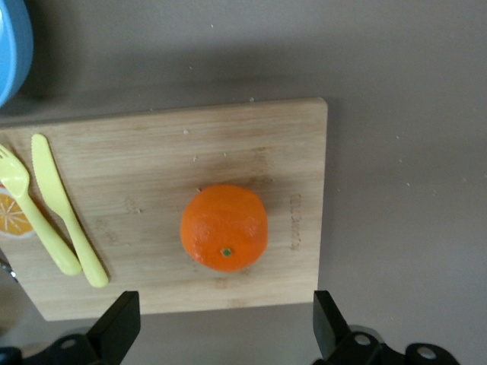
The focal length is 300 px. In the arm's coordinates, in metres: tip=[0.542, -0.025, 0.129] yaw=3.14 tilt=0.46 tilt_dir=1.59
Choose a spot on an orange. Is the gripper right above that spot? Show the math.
Orange: at (224, 226)
Going straight down, the gripper lands at: (230, 220)
Offset right in the picture ≈ -0.005 m
Offset up in the picture ≈ -0.004 m
Picture right, in the arm's axes = (cos(yaw), sin(yaw)) = (cos(3.14), sin(3.14)) = (-1.000, 0.002)
Picture up, in the arm's axes = (-sin(yaw), cos(yaw)) = (-0.002, -1.000)
Move = offset right × picture right + offset up × picture up = -0.005 × (-1.000, 0.002) + (-0.004) × (-0.002, -1.000) = (0.005, 0.004) m
Target = tip + move = (0.542, -0.025) + (0.005, 0.004) = (0.547, -0.021) m
Distance to move = √(0.005² + 0.004²) = 0.006 m
Lined up (within 0.02 m)? 0.006 < 0.02, so yes
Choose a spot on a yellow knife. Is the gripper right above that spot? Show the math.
Yellow knife: at (67, 213)
Going straight down, the gripper lands at: (230, 220)
Offset right in the picture ≈ -0.154 m
Offset up in the picture ≈ -0.021 m (as if seen from straight overhead; perspective puts the point's pixel above the landing spot)
Picture right, in the arm's axes = (cos(yaw), sin(yaw)) = (cos(3.14), sin(3.14)) = (-1.000, 0.002)
Picture up, in the arm's axes = (-sin(yaw), cos(yaw)) = (-0.002, -1.000)
Move = offset right × picture right + offset up × picture up = -0.154 × (-1.000, 0.002) + (-0.021) × (-0.002, -1.000) = (0.154, 0.021) m
Target = tip + move = (0.542, -0.025) + (0.154, 0.021) = (0.696, -0.004) m
Distance to move = √(0.154² + 0.021²) = 0.155 m
Lined up (within 0.02 m)? 0.155 ≥ 0.02, so no
